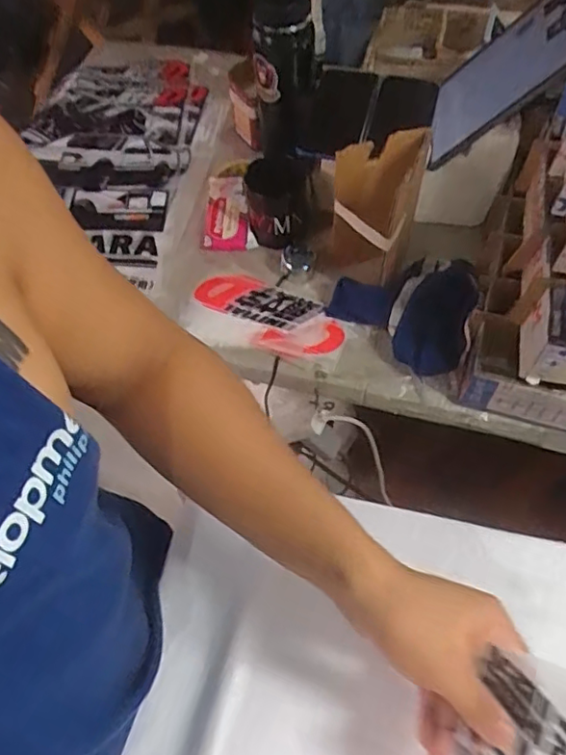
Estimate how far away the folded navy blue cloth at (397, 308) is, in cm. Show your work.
Edges: (325, 308), (475, 308)
Actual size ≈ 18.6 cm
Size in the image = 475 - 325 = 150 px
Focal length ≈ 600 px
Distance from the camera = focal length · actual size / size in the image = 600 · 18.6 / 150 = 74.4 cm
